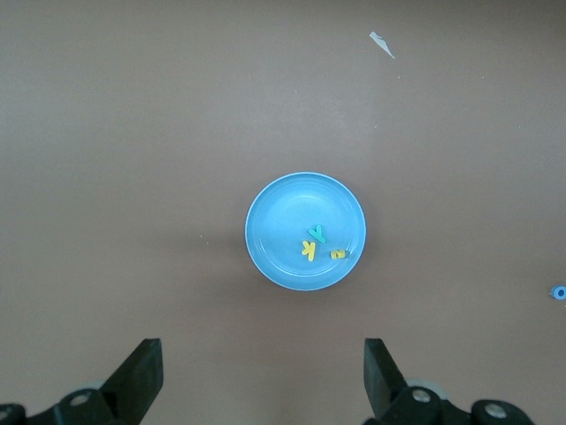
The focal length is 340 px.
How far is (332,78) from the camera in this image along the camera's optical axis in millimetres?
551

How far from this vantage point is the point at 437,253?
23.08 inches

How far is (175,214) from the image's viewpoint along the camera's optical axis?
0.589 meters

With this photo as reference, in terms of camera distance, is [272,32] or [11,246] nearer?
[272,32]

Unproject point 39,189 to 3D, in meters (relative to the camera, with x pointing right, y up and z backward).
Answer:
(-0.427, 0.047, -0.589)

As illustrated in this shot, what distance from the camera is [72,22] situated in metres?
0.549

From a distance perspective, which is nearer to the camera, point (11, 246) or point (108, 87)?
point (108, 87)

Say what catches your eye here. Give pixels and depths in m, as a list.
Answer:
- blue plate (281, 212): 0.578 m

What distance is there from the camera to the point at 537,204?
570 millimetres

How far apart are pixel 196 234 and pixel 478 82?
1.724 ft

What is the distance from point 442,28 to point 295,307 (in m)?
0.516

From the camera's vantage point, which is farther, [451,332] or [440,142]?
[451,332]

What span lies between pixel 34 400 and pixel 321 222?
2.087 feet

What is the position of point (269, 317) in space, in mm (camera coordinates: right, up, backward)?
(-29, -180, -610)

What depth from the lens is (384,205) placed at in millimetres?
577

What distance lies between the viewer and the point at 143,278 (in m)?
0.606

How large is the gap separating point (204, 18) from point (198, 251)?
0.381m

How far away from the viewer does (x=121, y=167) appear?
1.902 feet
